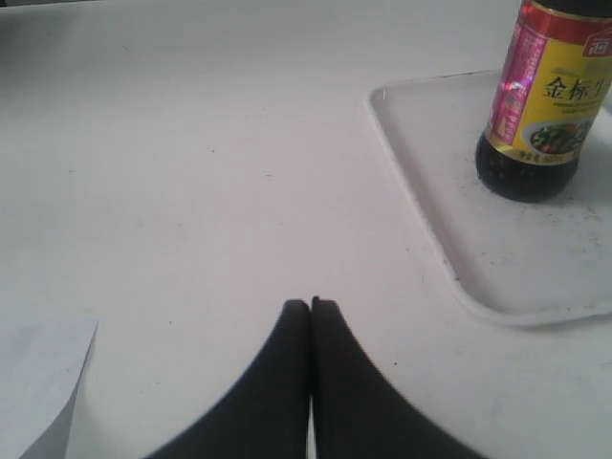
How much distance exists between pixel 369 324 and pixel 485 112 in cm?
24.7

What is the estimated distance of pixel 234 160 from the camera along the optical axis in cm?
37.7

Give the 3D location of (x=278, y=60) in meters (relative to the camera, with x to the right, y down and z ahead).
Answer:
(-0.027, -0.156, 0.500)

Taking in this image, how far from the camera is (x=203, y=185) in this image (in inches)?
13.98

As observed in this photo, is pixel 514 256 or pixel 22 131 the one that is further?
pixel 22 131

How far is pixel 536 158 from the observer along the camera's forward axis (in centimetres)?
30.1

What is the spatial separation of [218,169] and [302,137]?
0.257ft

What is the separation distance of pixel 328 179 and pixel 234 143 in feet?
0.299

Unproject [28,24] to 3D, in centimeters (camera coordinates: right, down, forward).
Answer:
(-33.7, -22.4, 57.9)

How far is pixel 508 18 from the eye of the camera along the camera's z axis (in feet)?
1.805

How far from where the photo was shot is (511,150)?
308 mm

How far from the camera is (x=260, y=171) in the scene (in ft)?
1.198

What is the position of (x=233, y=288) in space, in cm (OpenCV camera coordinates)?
(-4.3, 4.8, 28.3)

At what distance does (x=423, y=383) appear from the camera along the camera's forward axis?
0.775 feet

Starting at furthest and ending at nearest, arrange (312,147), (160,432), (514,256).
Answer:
(312,147) > (514,256) > (160,432)

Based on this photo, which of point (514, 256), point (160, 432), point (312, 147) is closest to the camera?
point (160, 432)

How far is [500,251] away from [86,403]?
0.250 m

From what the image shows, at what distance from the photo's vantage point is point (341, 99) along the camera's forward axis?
0.441 metres

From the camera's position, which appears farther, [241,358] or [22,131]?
[22,131]

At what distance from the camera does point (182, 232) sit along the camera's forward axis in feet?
1.043

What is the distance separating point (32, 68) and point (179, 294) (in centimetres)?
36.2
